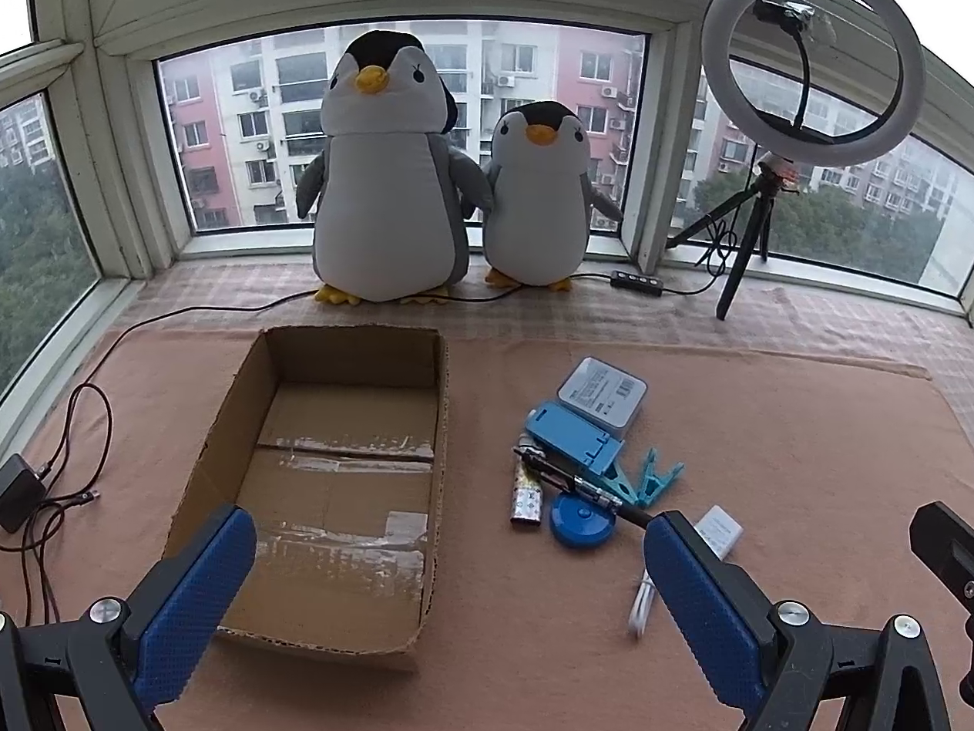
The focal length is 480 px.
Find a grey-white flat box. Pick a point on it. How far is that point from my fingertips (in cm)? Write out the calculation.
Where the fingertips would meet: pixel (450, 493), depth ≈ 13.1 cm
Grey-white flat box: pixel (602, 396), depth ≈ 40.0 cm
Forward = object depth − fingertip depth = 40.0 − 13.1 = 26.9 cm
Right of the fingertips ≈ 13.2 cm
Down from the fingertips ≈ -1.1 cm
Distance = √(forward² + right² + down²) = √(26.9² + 13.2² + (-1.1)²) = 30.0 cm
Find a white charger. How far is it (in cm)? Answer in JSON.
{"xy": [717, 530], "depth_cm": 30.2}
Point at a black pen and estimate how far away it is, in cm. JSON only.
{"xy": [583, 484], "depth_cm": 33.7}
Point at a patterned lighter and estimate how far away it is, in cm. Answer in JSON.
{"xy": [525, 503], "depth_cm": 34.1}
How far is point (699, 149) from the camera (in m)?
0.52
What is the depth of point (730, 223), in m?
0.52
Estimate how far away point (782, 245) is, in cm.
61.2
